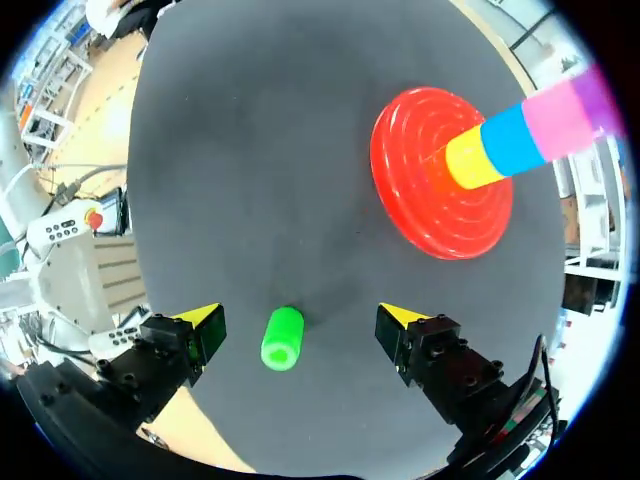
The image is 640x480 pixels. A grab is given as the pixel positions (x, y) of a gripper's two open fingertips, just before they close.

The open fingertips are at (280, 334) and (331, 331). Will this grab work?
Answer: No

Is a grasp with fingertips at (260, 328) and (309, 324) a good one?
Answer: Yes

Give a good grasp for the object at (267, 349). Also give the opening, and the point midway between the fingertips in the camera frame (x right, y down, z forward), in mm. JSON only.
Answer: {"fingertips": [[253, 323], [316, 341]], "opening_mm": 47, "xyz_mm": [-17, 71, 138]}

